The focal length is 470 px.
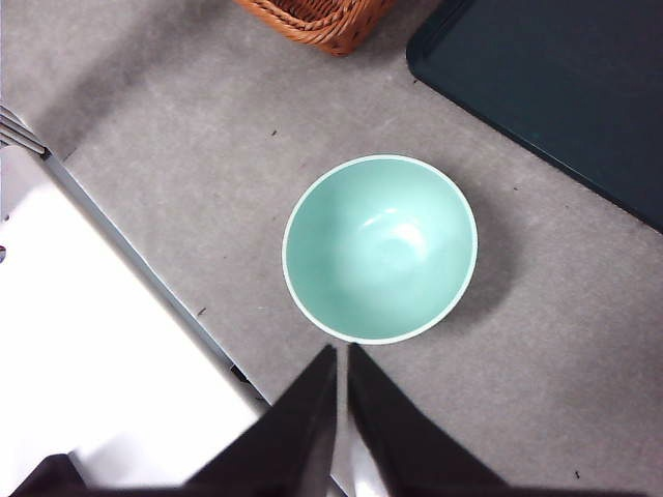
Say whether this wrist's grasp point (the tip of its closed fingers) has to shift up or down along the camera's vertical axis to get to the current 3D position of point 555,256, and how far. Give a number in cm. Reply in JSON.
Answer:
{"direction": "up", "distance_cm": 2.4}

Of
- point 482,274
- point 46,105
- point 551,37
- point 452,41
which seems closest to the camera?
point 482,274

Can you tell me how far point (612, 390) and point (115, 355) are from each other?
1.155 feet

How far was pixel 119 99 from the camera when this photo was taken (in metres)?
0.456

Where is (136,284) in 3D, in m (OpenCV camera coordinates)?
(-0.168, 0.031, 0.388)

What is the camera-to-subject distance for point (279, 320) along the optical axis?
0.347m

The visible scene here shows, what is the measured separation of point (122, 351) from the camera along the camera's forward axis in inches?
14.64

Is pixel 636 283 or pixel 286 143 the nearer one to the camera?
pixel 636 283

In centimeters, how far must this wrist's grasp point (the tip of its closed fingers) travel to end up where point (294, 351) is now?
22.1

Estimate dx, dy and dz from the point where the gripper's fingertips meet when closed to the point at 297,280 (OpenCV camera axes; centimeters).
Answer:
(-2.7, -0.9, 16.7)

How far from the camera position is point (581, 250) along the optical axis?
0.994ft

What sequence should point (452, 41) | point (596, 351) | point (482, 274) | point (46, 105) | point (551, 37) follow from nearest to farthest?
point (596, 351) → point (482, 274) → point (551, 37) → point (452, 41) → point (46, 105)

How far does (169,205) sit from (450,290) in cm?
25.6

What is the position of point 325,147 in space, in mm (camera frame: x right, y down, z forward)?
(-11, -81, 378)

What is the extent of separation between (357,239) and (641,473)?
21.8cm

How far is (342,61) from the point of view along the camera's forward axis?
1.302 feet

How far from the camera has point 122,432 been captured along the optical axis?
35.2 cm

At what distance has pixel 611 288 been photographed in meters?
0.292

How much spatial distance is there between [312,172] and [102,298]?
20.5 cm

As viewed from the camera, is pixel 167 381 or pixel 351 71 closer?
pixel 167 381

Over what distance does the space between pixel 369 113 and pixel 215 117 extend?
14.1 cm

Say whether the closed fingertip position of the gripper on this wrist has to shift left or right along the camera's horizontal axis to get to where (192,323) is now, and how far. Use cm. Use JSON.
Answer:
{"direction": "left", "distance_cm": 11.7}

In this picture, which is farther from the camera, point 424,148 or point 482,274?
point 424,148

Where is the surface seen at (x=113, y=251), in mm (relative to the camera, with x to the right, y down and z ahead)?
(-195, 3, 404)

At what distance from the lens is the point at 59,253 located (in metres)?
0.419

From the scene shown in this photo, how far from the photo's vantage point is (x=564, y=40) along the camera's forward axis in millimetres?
344

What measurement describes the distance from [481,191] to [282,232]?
0.153m
